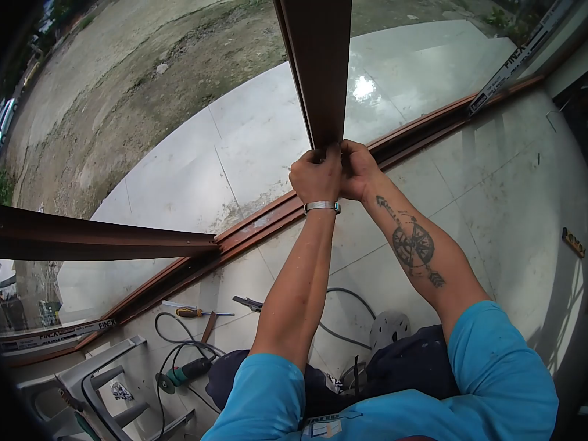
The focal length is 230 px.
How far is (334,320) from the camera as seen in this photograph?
1.961ft

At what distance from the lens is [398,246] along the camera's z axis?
1.004ft

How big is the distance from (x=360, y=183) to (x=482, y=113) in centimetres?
70.1

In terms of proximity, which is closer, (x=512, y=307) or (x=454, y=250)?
(x=454, y=250)

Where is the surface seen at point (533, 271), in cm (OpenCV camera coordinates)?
(91.3, 21.1, 48.1)

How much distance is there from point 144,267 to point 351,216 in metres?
0.766

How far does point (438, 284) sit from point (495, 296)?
1.877ft

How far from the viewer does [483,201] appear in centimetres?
54.7

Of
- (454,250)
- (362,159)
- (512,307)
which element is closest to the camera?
(454,250)

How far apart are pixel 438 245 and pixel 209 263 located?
61.5 centimetres

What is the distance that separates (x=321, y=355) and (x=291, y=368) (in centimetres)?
44.6

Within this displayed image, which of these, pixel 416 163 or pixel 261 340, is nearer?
pixel 261 340

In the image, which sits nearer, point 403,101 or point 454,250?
point 454,250

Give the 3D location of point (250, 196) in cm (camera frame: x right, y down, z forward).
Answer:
(-13.0, -7.2, 67.3)

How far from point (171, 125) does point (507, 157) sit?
1.649 meters

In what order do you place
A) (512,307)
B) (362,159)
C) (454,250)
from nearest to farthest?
(454,250) → (362,159) → (512,307)

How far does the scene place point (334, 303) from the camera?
0.606 m

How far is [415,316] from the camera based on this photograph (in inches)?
22.25

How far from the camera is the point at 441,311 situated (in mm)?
242

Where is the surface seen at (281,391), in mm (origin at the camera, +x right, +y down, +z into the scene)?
(-21, 186, 196)

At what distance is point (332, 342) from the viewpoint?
1.975 feet

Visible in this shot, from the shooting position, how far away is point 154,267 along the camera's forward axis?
718mm

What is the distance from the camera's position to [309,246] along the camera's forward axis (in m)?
0.311
